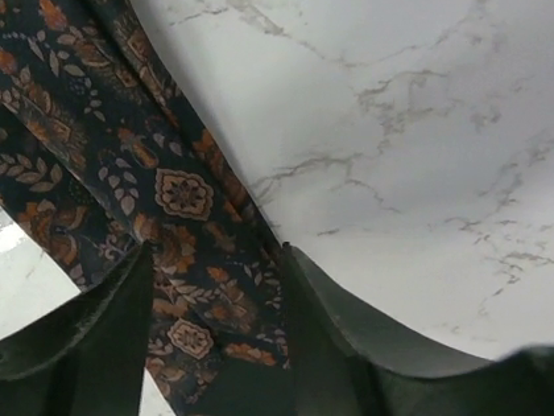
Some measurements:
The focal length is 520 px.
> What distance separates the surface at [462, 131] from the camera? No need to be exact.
14 centimeters from the camera.
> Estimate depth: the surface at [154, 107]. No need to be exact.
The camera is 12 centimeters from the surface at [154, 107].
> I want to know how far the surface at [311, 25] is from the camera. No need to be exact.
12 centimeters or so.
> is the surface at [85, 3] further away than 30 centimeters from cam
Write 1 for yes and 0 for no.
0
